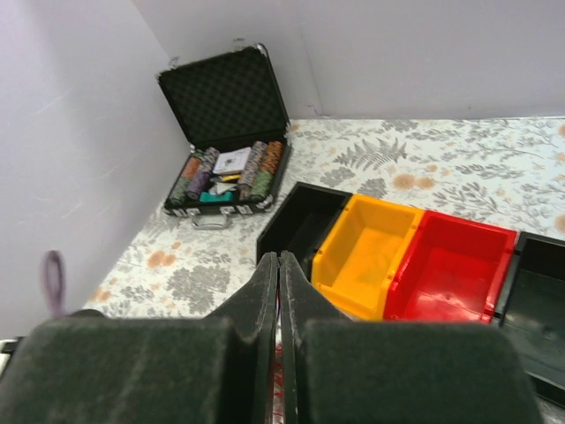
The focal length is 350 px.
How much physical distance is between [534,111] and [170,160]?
0.871m

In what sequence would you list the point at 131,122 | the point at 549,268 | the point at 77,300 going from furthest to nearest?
the point at 131,122 > the point at 77,300 > the point at 549,268

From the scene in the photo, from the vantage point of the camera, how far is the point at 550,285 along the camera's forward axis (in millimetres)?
460

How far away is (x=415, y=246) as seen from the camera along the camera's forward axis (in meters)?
0.486

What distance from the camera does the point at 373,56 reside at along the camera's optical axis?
0.705 m

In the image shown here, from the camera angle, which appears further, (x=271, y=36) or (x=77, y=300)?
(x=77, y=300)

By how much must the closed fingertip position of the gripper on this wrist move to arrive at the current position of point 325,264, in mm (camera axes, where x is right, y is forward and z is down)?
(68, 396, 57)

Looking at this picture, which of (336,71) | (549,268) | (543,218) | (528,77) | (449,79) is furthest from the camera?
(336,71)

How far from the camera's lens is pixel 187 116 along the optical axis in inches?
35.39

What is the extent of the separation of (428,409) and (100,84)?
94.2cm

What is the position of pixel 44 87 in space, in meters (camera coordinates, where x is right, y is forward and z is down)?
(-0.491, 0.706, -0.265)

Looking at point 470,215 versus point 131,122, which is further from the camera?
point 131,122

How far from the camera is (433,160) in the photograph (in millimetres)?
668

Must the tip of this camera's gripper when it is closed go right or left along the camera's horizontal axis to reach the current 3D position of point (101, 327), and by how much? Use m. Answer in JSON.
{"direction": "left", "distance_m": 0.017}

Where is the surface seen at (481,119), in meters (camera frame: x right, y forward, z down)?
(0.399, 0.690, -0.193)

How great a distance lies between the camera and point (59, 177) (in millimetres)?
754

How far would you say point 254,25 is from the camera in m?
0.764

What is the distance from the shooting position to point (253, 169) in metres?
0.792

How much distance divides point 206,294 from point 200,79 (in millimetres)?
497

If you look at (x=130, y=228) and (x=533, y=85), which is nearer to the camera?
(x=533, y=85)

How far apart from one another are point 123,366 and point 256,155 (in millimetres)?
801

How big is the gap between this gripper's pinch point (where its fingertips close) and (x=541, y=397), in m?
0.424

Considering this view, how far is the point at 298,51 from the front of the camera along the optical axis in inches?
30.43

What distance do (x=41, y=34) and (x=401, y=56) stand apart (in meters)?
0.722

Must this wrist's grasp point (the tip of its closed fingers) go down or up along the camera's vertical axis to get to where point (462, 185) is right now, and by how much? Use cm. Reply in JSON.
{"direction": "up", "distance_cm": 7.4}

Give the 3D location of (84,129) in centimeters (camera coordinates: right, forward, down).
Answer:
(-45.2, 78.3, -19.7)

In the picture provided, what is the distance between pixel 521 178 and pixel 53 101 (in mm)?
913
